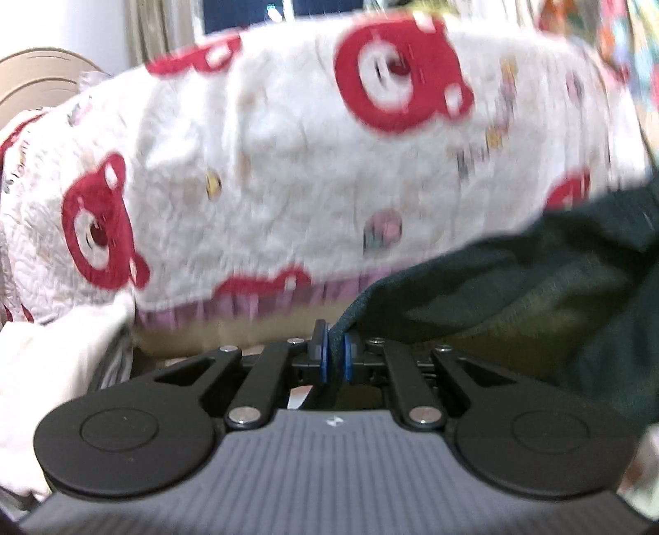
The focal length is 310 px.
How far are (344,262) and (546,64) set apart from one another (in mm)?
591

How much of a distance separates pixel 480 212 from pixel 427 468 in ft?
1.815

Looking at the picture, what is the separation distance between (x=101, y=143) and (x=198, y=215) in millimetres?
235

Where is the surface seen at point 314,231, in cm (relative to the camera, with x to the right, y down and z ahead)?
(-2.6, -5.0, 49.8)

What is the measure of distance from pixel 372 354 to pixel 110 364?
0.436 m

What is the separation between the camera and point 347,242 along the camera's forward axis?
20.18 inches

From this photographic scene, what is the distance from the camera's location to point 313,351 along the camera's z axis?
104 mm

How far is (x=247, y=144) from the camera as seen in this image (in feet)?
1.414

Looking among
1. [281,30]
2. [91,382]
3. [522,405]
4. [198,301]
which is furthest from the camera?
[198,301]

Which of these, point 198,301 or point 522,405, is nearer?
point 522,405

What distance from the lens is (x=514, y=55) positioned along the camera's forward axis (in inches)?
16.43

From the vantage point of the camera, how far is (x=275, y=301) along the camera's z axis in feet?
1.736

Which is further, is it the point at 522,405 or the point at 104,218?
the point at 104,218

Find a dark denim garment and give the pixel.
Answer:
[515, 296]

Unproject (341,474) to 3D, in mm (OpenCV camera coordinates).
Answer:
(2, 39, 47)

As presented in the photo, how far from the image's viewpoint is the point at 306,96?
42.4 centimetres

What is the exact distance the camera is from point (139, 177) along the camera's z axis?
1.373ft

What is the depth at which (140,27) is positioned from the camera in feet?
4.764
